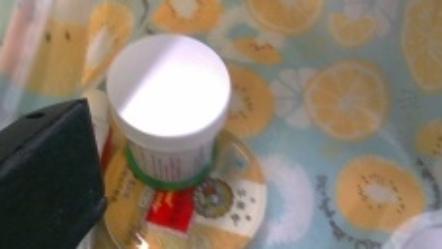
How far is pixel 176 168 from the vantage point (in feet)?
0.541

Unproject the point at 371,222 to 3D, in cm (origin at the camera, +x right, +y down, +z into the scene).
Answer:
(7.6, 5.0, 20.4)

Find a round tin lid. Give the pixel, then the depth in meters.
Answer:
(185, 220), 0.176 meters

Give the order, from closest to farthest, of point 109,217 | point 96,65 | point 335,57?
point 109,217 → point 96,65 → point 335,57

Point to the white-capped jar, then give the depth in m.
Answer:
(170, 115), 0.139 m

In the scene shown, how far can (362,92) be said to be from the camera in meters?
0.235

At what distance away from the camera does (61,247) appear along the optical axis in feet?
0.254

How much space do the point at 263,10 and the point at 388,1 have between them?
0.079 m

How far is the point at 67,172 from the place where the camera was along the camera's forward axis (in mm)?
80

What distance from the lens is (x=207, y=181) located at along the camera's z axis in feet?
0.608

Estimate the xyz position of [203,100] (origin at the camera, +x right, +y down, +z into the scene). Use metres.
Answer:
(-0.005, -0.008, 0.142)

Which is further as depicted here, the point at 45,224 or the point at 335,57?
the point at 335,57

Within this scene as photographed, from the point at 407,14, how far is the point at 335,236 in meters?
0.115

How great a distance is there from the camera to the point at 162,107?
140mm

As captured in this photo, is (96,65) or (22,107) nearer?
(22,107)

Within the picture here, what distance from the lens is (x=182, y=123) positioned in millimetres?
138

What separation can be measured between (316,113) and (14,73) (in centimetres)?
16.0

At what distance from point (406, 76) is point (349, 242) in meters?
0.090

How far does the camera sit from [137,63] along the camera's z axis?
14.7 centimetres
